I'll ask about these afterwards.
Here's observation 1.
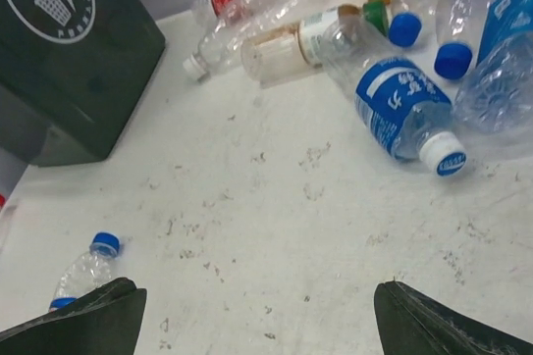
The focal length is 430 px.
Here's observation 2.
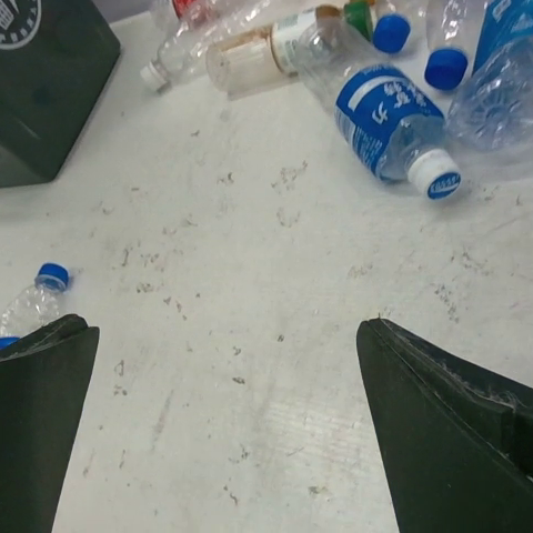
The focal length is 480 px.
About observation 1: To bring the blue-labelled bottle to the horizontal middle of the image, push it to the left.
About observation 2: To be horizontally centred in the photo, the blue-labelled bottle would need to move left.
